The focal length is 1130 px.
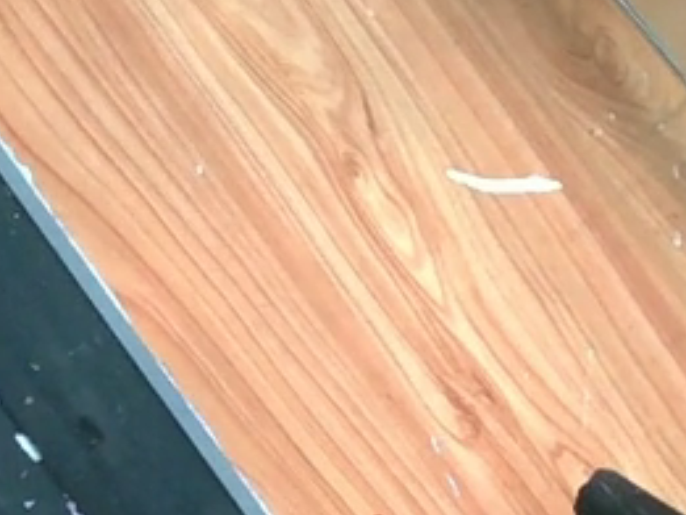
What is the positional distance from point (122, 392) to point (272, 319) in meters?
0.04

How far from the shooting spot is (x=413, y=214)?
0.30 meters

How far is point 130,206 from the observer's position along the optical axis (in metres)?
0.28

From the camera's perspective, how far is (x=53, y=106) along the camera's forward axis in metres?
0.28

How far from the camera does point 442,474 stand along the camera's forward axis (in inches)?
11.21

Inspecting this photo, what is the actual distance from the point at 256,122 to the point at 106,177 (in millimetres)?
43

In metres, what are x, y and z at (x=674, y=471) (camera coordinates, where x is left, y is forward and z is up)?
(-0.090, 0.305, -0.058)

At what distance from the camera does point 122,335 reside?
272mm

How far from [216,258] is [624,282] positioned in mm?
116

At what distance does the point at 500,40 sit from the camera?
331mm

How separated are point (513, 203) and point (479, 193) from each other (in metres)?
0.01

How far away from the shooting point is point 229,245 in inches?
11.26

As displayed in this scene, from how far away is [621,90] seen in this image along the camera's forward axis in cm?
33.9

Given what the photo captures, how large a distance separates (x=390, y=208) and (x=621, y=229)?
7.0 centimetres

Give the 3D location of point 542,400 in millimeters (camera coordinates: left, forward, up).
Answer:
(-53, 300, -38)

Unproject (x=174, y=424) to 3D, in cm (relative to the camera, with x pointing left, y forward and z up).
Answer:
(4.0, 26.9, -4.0)

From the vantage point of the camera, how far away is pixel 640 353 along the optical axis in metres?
0.31

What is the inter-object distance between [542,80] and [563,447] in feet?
0.35
